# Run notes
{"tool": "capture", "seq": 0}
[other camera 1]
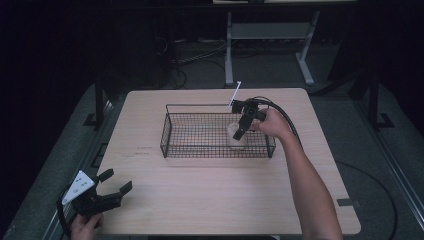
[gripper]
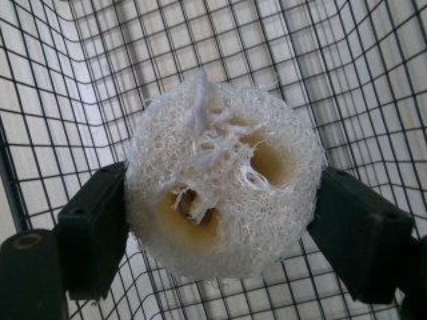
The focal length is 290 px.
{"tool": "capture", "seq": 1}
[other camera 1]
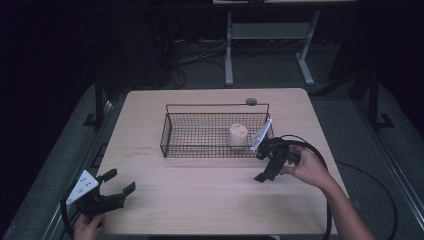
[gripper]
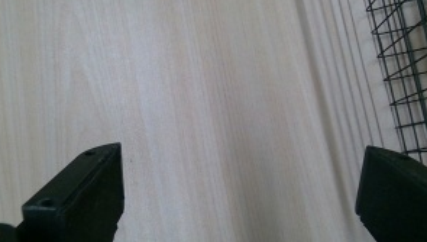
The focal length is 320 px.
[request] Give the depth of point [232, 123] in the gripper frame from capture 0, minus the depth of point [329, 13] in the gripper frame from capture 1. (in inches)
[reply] -4.4
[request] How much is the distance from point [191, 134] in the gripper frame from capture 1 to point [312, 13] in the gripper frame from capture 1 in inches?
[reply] 3.8
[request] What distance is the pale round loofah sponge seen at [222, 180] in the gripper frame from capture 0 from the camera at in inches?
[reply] 2.8
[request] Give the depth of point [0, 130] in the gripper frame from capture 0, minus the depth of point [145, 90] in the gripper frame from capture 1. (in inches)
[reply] -3.8
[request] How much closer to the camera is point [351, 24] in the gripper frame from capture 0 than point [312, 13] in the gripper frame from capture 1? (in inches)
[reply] 0.9
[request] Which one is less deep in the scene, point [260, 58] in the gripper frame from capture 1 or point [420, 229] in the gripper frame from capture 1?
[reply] point [420, 229] in the gripper frame from capture 1
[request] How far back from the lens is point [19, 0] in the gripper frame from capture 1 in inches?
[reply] 8.0
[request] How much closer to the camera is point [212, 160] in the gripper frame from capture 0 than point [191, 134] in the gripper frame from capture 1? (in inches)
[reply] 4.4
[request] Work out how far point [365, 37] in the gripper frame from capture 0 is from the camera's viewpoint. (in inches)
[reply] 6.3
